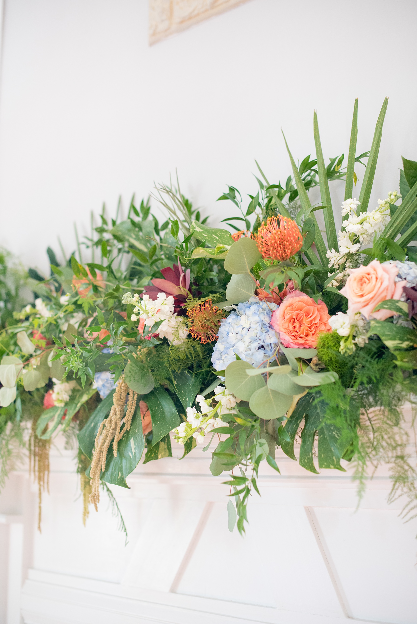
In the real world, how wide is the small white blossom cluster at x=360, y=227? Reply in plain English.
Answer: My estimate is 2.8in.
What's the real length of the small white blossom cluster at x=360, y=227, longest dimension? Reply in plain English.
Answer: Approximately 6.4in.
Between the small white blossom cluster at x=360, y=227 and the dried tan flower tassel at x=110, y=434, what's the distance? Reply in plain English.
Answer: 22.2in or so.
